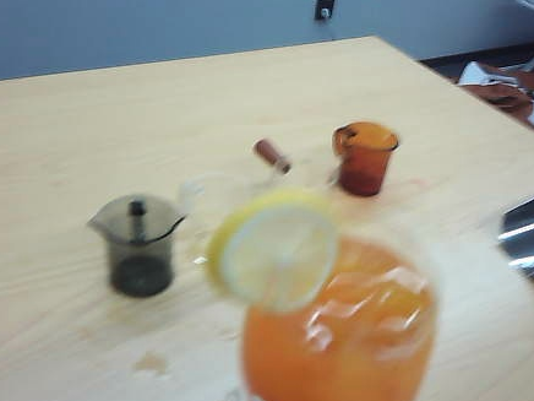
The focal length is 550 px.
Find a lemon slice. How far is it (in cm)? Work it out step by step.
Pixel: (273, 252)
Edge pixels: (247, 302), (302, 192)
Size in the image = sqrt((302 - 247)^2 + (302 - 192)^2) = 123 px
Physical size ≈ 4.4 cm
Distance from the camera = focal length * physical size / size in the image = 550 * 4.4 / 123 = 19.7 cm
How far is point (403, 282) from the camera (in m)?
0.214
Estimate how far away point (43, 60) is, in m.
1.789
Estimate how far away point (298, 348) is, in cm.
19.5
